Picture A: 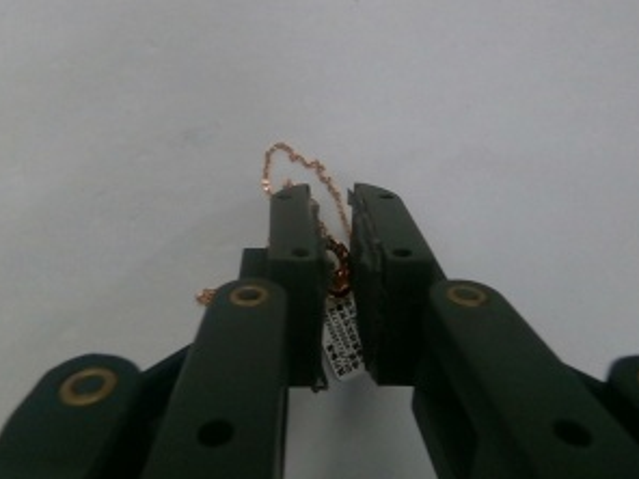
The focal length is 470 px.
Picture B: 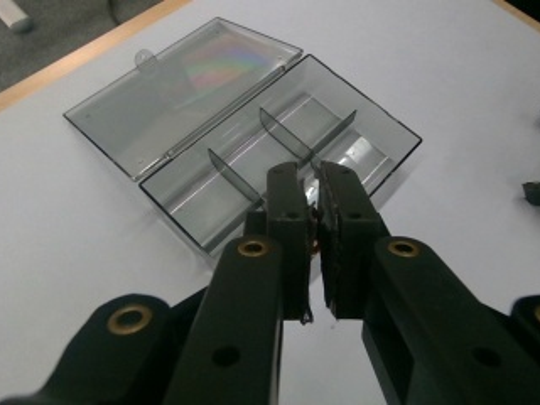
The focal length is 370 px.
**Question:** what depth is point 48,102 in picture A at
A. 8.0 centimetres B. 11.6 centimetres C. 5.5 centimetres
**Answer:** B

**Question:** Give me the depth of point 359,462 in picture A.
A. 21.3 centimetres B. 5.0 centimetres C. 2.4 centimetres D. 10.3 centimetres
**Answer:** D

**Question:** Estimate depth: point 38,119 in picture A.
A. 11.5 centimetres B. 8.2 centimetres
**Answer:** A

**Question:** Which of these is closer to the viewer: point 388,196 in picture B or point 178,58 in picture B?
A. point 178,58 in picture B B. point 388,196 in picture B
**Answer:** B

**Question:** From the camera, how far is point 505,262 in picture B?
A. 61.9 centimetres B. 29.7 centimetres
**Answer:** B

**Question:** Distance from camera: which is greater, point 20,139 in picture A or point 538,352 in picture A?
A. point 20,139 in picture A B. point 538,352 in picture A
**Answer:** A

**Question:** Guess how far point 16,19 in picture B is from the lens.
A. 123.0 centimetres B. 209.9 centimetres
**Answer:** A

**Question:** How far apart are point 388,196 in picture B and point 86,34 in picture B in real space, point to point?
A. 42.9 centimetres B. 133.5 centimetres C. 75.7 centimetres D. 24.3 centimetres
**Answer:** B

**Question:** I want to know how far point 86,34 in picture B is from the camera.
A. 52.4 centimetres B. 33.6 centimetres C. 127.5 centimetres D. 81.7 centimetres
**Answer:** C

